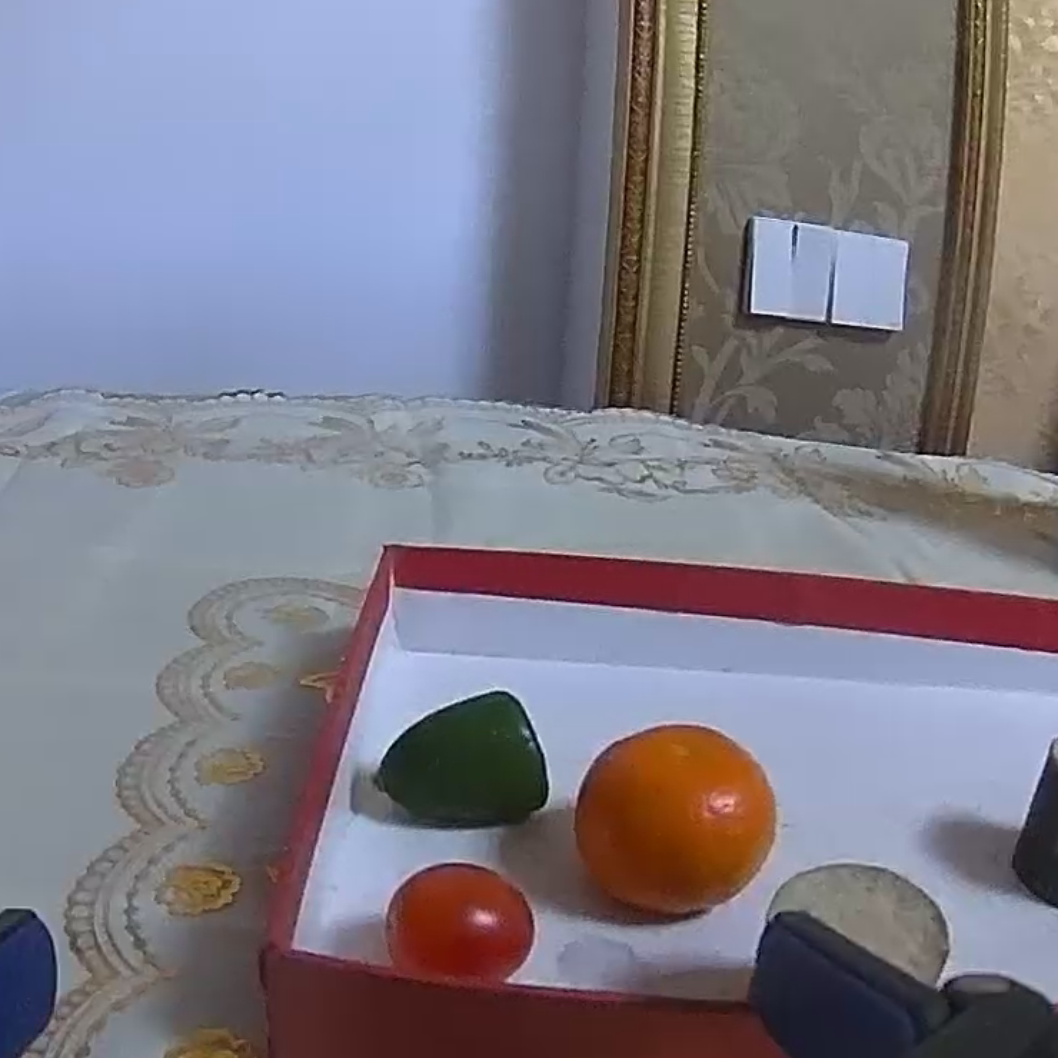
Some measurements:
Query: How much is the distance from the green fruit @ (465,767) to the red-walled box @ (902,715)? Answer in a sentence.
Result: distance from the green fruit @ (465,767) to the red-walled box @ (902,715) is roughly 156 mm
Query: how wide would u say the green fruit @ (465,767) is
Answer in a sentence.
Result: To grasp the green fruit @ (465,767), the gripper must open about 37 mm.
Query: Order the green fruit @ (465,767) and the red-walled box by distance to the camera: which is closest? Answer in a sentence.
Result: Of the green fruit @ (465,767) and the red-walled box, the shallower in depth is the green fruit.
